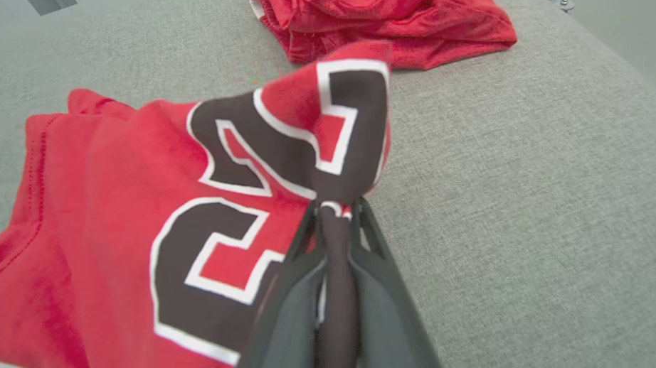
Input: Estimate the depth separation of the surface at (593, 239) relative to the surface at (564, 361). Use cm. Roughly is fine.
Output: 2 cm
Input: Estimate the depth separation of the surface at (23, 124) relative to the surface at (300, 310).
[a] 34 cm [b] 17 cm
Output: b
